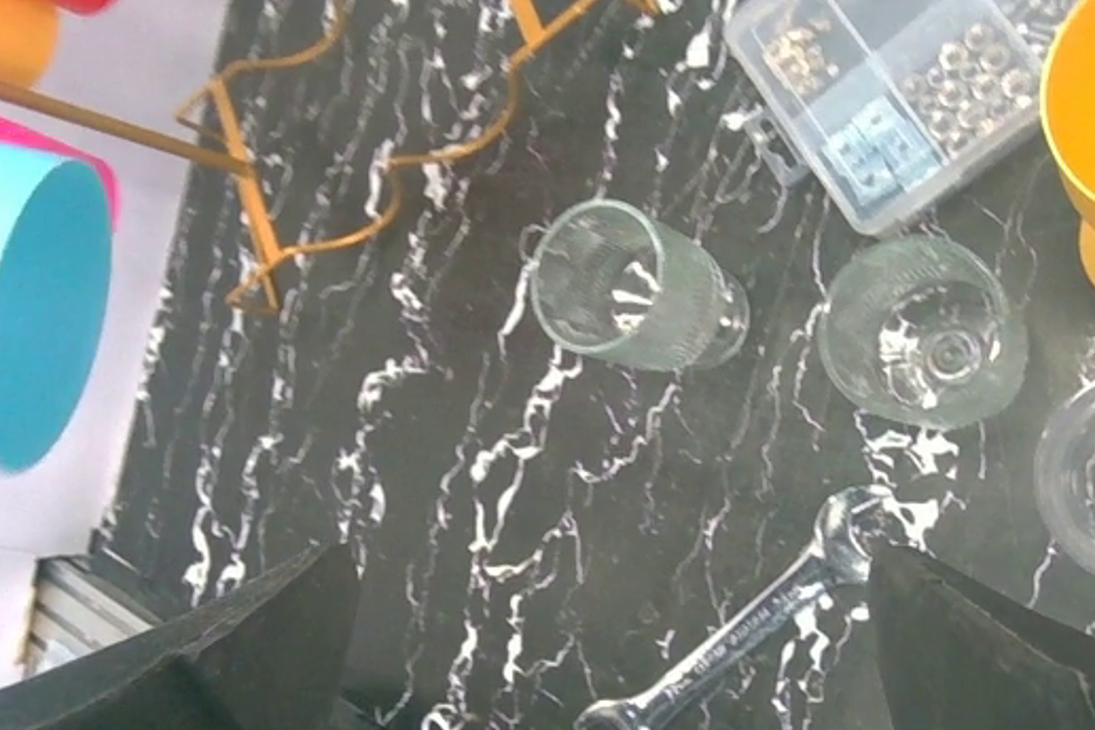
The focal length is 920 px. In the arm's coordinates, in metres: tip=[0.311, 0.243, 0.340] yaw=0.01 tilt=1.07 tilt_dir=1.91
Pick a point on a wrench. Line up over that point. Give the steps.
Wrench: at (617, 726)
Going straight down, the gripper lands at: (963, 547)
Error right in the picture ≈ -0.188 m
Error up in the picture ≈ -0.097 m
Picture right, in the arm's axes = (cos(yaw), sin(yaw)) = (cos(0.01), sin(0.01)) = (1.000, 0.010)
Picture up, in the arm's axes = (-sin(yaw), cos(yaw)) = (-0.010, 1.000)
Move = error right × picture right + error up × picture up = -0.188 × (1.000, 0.010) + (-0.097) × (-0.010, 1.000) = (-0.187, -0.099) m
Goal = tip + move = (0.311, 0.243) + (-0.187, -0.099) = (0.124, 0.144) m
Length of the move = √((-0.187)² + (-0.099)²) = 0.212 m
Already lined up (within 0.02 m)? 0.212 ≥ 0.02, so no
